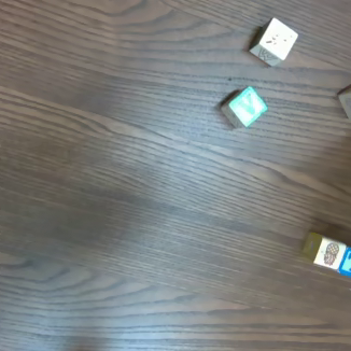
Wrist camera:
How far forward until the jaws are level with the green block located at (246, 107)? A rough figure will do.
11 inches
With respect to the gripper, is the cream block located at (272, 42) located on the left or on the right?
Right
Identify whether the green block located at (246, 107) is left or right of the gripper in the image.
Right
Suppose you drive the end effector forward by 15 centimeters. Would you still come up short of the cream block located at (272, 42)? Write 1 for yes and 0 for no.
1
